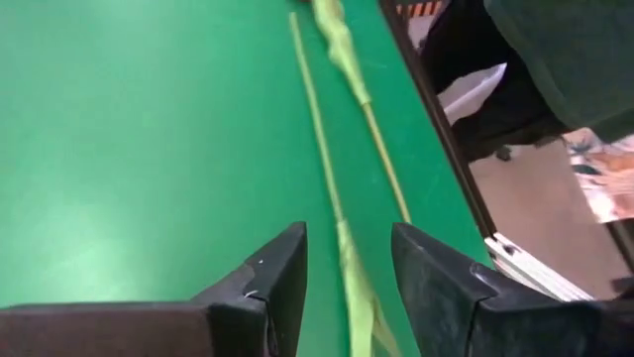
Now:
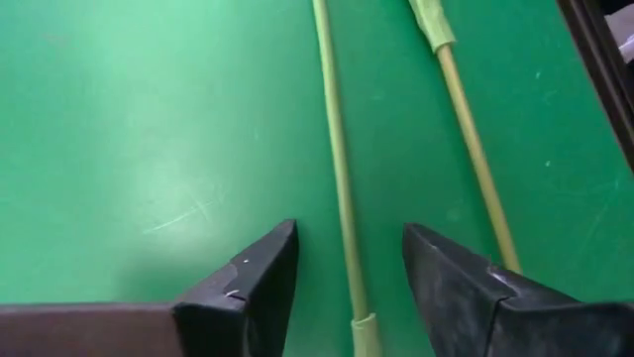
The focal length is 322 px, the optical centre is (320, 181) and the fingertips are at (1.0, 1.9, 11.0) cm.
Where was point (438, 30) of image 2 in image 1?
[363, 95]
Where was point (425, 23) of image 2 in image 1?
[356, 90]
